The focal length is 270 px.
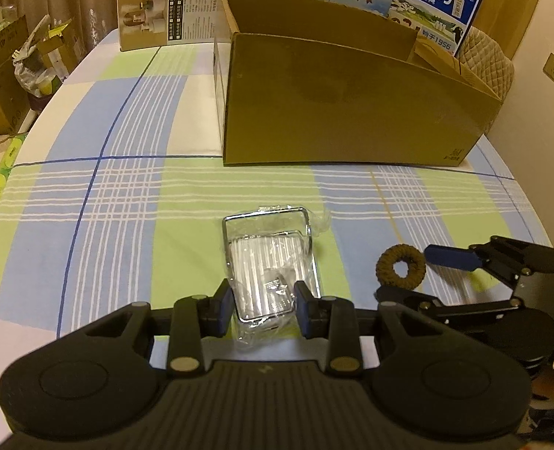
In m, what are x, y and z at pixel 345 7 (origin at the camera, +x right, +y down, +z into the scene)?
(0.103, -0.311, 0.293)

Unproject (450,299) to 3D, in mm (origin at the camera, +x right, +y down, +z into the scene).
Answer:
(161, 69, 211)

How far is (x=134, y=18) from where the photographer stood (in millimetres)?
310

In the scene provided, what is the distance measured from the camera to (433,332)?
2.88 inches

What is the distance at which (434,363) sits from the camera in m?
0.055

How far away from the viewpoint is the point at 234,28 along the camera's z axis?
0.148 metres

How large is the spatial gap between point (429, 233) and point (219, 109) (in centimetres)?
24.8

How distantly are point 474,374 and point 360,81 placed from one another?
209mm

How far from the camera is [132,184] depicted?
21.7 cm

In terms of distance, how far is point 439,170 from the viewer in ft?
1.048

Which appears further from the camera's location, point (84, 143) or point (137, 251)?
point (84, 143)

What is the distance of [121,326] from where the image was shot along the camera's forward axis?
0.079 m

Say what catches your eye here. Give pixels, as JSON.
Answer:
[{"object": "plastic-wrapped wire holder", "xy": [269, 269]}]

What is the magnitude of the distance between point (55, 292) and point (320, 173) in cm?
25.9

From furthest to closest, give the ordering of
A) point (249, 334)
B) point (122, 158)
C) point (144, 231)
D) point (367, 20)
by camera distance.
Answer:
point (367, 20)
point (122, 158)
point (144, 231)
point (249, 334)

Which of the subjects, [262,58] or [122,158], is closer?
[262,58]

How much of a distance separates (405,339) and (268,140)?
200mm

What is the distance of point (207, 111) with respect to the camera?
0.951 feet
